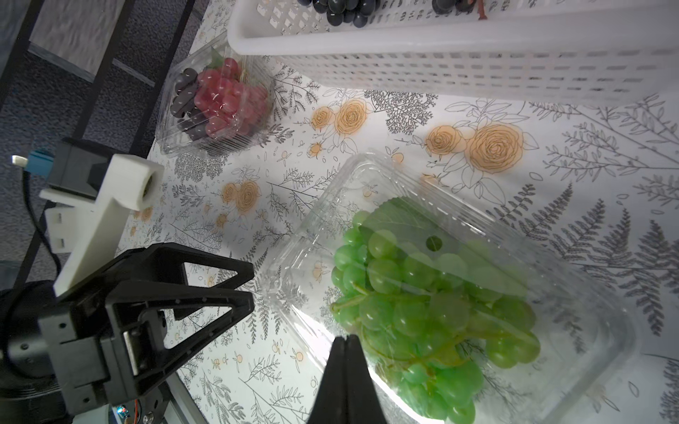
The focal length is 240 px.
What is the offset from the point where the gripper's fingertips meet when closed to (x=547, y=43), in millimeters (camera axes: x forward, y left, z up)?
(2, -84, 116)

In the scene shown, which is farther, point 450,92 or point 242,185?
point 242,185

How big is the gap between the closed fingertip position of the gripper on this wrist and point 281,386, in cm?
19.9

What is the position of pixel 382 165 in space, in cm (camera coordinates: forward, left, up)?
(23.7, -4.1, 4.5)

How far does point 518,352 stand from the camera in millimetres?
126

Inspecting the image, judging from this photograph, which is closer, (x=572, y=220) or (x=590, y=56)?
(x=590, y=56)

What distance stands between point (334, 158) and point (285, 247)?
112 mm

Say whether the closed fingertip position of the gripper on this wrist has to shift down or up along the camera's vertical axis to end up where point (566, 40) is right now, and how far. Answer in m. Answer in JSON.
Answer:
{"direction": "up", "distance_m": 0.115}

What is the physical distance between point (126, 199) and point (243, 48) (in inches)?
5.73

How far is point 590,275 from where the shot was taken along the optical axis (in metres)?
0.153

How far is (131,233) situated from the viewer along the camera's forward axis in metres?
0.476

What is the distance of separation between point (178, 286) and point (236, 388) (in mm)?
183

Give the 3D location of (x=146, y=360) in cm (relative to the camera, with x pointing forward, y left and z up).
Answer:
(14.6, 12.0, -8.4)

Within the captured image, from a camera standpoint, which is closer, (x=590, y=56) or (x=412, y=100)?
(x=590, y=56)

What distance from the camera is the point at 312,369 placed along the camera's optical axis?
23.2 cm

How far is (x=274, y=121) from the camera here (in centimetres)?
33.0

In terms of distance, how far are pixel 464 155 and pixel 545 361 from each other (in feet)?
0.486

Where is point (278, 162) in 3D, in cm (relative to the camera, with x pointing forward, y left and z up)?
(31.1, 8.3, 6.3)

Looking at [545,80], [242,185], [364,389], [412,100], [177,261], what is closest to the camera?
[364,389]

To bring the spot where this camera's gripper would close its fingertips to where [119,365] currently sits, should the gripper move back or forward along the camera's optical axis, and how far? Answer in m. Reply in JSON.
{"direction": "forward", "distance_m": 0.042}

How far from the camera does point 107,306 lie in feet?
0.437

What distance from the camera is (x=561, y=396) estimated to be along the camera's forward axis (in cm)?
14.8

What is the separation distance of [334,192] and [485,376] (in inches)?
7.54

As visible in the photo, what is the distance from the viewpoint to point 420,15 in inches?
9.69

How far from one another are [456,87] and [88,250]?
0.283m

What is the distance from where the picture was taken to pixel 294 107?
0.317 m

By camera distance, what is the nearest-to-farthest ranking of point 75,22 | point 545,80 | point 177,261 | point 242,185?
1. point 545,80
2. point 177,261
3. point 242,185
4. point 75,22
